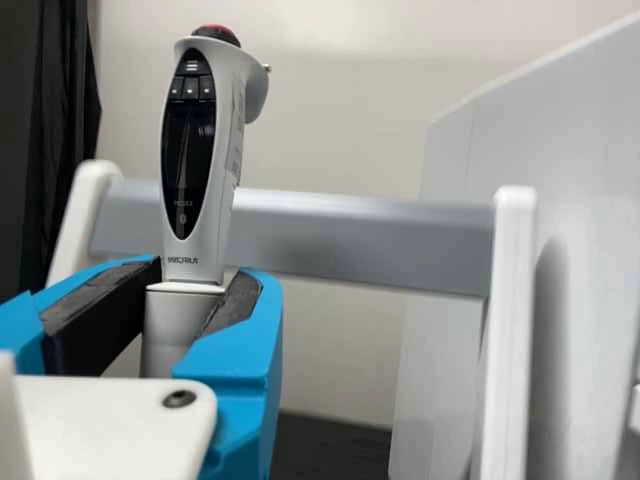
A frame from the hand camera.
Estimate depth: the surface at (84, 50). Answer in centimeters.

Approx. 97.5 cm.

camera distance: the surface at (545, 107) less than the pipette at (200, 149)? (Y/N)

N.

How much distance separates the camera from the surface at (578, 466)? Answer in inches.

Approx. 8.5 in.

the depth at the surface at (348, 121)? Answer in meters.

Approx. 0.901 m.

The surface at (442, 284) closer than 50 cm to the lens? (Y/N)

Y.

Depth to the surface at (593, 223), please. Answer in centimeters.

Approx. 22.0 cm.

